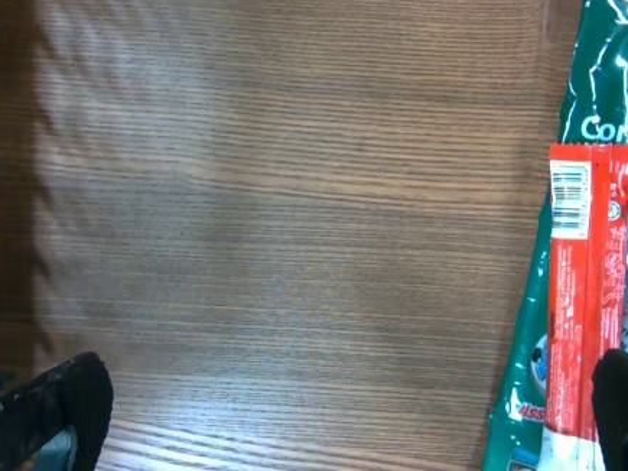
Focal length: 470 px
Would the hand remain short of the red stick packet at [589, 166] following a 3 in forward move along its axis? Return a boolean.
True
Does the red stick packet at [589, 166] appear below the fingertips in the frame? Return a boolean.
False.
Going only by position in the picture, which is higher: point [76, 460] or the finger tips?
The finger tips.
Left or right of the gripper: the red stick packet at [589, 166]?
Right.
